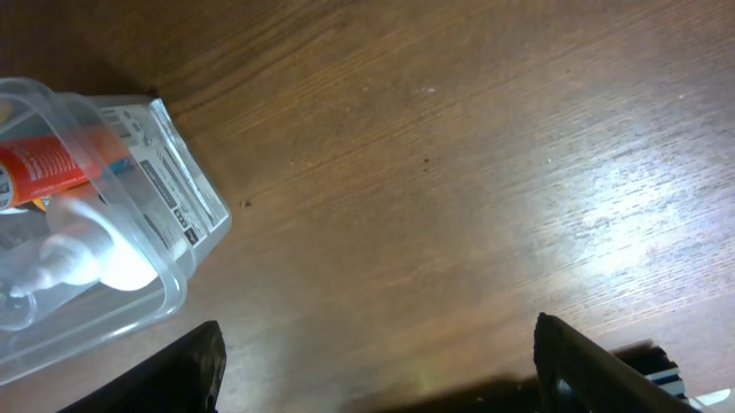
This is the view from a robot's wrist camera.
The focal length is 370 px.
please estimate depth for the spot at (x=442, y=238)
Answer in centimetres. 27.5 cm
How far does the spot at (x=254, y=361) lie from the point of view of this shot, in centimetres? 33.2 cm
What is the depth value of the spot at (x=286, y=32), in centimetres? 23.6 cm
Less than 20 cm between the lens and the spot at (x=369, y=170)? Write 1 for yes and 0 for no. 0
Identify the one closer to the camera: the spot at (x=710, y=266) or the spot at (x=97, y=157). The spot at (x=97, y=157)
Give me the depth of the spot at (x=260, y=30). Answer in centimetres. 23.7 cm
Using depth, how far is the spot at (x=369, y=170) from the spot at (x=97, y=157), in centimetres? 15.7 cm
